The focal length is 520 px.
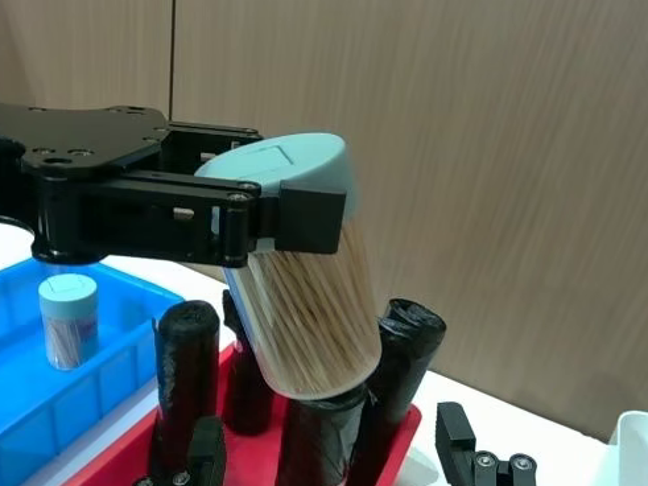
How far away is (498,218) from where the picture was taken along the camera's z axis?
0.52 meters

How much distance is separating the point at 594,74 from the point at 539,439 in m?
0.35

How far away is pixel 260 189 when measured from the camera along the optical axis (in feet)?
0.43

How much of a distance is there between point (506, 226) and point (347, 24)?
0.832 ft

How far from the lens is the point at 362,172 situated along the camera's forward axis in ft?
1.85

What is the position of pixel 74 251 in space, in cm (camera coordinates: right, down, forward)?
(-6.0, 0.2, 12.4)

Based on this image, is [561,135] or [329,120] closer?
[561,135]

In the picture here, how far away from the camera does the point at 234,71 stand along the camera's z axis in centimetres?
59.6

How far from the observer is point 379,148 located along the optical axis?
1.795 ft

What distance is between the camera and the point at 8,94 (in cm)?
77.4

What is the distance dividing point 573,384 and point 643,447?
0.14m

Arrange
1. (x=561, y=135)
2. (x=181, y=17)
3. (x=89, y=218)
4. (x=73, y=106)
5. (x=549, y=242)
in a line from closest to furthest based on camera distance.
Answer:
(x=89, y=218), (x=561, y=135), (x=549, y=242), (x=181, y=17), (x=73, y=106)

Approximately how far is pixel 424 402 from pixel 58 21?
664 mm

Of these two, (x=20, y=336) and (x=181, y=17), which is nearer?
(x=20, y=336)

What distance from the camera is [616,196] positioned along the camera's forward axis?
461mm

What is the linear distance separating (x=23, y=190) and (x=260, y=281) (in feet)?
0.23

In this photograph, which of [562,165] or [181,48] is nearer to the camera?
[562,165]

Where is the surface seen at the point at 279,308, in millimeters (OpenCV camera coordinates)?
(-14, 20, 161)

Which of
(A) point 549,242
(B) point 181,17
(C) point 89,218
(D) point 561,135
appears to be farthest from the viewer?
(B) point 181,17

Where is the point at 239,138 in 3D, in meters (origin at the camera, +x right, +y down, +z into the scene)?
(-0.031, -0.039, 0.195)

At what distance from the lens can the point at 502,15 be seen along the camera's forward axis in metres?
0.46

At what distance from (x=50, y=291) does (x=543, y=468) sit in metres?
0.49

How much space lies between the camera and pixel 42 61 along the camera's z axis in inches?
28.41
